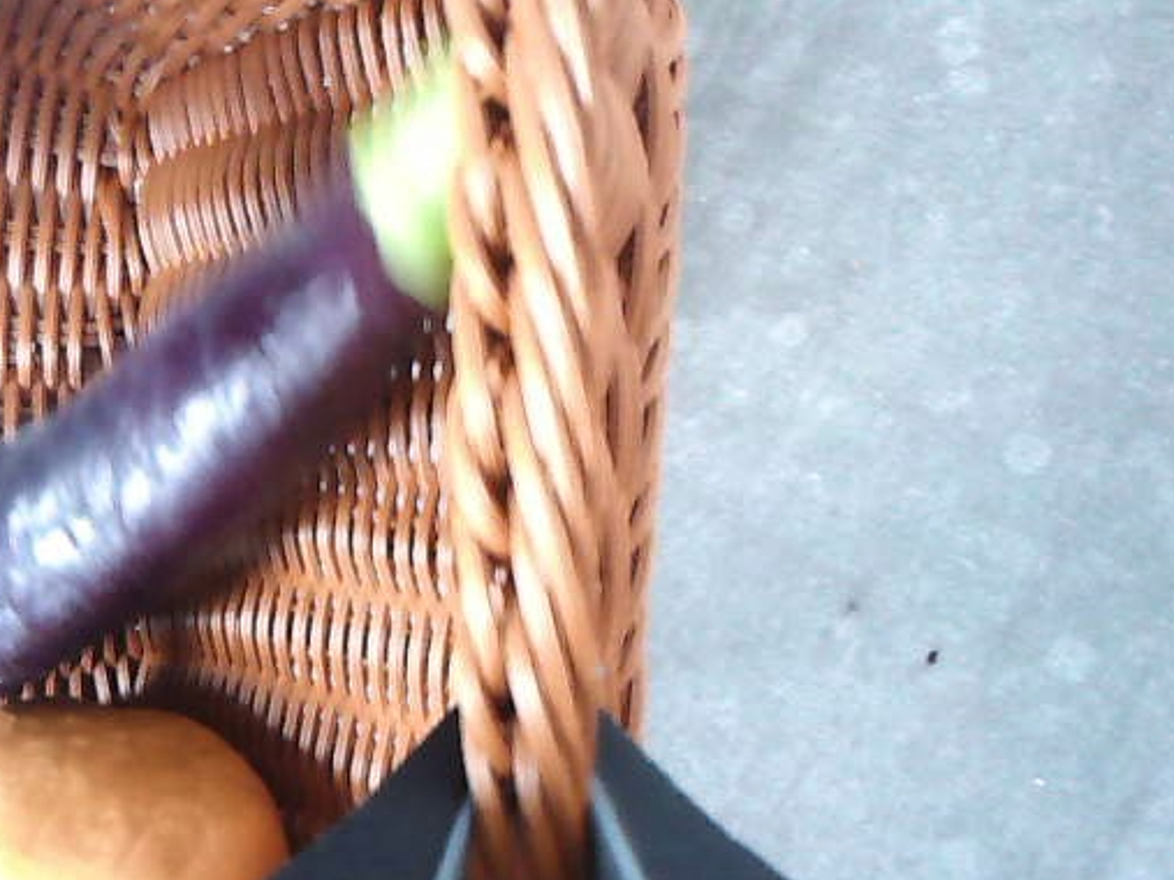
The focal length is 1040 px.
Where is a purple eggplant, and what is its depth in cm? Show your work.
Position in the image: (130, 508)
Endpoints: (125, 355), (261, 516)
Apparent span = √((261 - 125)² + (516 - 355)²) = 211 px
True span ≈ 3.4 cm
Distance = focal length × true span / apparent span = 1040 × 3.4 / 211 = 16.8 cm
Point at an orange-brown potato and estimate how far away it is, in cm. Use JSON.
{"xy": [82, 818], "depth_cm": 17.5}
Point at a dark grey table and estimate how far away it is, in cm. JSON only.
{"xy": [941, 427], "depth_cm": 28.9}
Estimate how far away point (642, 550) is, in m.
0.134
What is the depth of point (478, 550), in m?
0.103
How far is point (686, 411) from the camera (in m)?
0.321
